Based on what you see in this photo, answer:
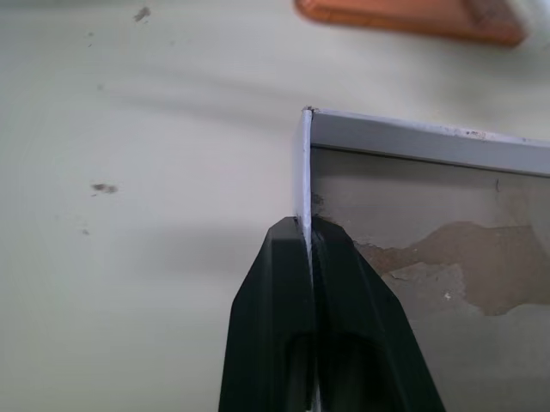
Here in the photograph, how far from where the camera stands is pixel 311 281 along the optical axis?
6.9 cm

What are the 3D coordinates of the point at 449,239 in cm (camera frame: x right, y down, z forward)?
(6.3, 1.2, 11.8)

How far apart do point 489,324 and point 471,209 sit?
1.60 inches

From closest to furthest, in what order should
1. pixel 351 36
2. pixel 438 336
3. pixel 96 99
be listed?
pixel 438 336, pixel 96 99, pixel 351 36

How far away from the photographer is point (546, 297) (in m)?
0.121

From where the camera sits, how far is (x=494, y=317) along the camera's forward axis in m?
0.112

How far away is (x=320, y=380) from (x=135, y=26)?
0.578 ft

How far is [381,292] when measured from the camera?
0.221ft

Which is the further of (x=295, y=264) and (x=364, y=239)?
(x=364, y=239)

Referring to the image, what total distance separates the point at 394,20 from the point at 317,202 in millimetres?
159

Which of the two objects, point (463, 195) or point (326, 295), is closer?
point (326, 295)

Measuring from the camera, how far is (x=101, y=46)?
156 millimetres

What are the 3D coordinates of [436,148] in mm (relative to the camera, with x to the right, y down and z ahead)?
(57, -20, 117)

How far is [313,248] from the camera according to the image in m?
0.077

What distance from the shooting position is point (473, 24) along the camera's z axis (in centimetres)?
22.0

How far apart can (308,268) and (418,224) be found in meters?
0.063

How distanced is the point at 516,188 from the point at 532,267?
0.033m

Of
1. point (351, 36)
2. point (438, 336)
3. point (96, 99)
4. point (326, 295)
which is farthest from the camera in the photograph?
point (351, 36)

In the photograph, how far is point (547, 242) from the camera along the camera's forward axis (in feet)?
0.428

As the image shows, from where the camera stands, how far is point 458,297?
11.1 cm

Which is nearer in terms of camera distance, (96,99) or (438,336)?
(438,336)

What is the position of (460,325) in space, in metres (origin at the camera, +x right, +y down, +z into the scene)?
(0.061, 0.039, 0.107)

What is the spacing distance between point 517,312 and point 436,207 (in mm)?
45
